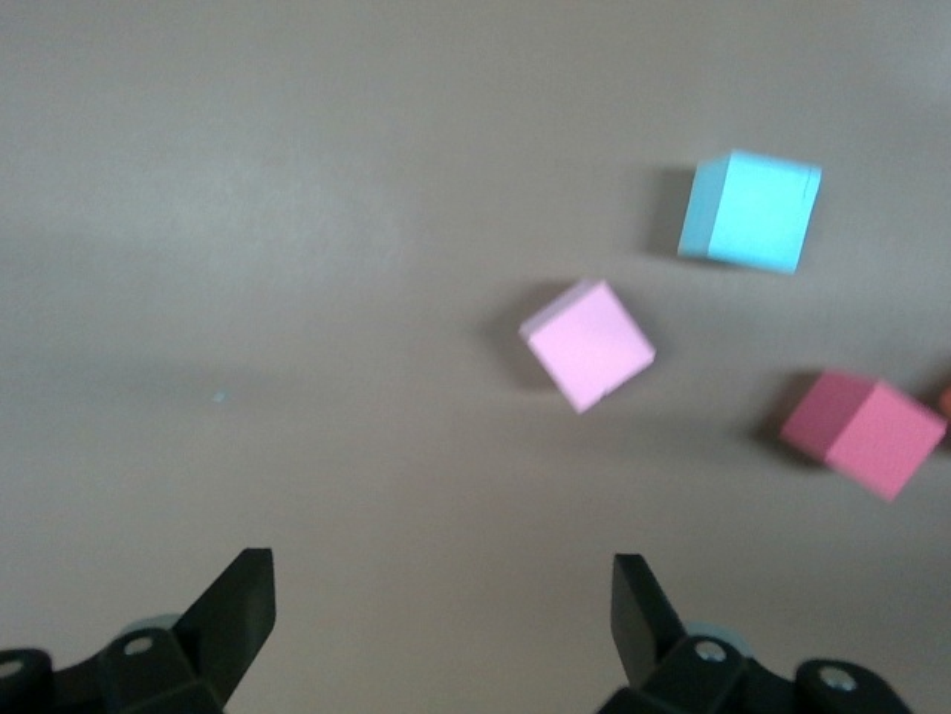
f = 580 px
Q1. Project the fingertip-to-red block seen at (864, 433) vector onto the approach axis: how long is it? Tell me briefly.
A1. 222 mm ahead.

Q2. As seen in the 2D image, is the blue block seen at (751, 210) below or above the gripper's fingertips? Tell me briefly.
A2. In the 2D image, the blue block seen at (751, 210) is above the gripper's fingertips.

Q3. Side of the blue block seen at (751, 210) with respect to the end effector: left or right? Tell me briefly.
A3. Right, as far as I can tell.

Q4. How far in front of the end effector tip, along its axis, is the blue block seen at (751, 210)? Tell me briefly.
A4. About 208 mm.

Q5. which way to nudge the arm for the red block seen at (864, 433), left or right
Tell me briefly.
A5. Looks like right.

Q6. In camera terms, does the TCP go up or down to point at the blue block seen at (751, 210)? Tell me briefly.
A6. Up, as the camera sees it.

